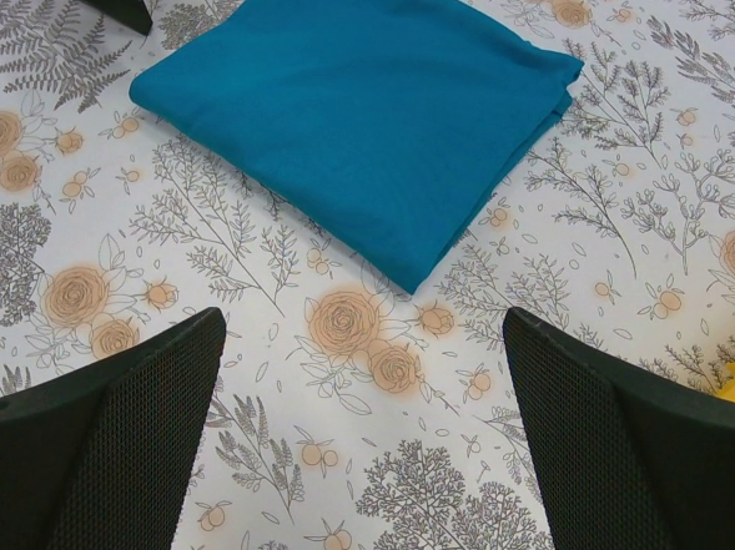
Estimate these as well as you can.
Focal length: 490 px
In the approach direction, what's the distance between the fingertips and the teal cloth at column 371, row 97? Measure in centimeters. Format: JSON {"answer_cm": 20.1}
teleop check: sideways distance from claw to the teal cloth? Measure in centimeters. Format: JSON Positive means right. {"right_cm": 0.3}
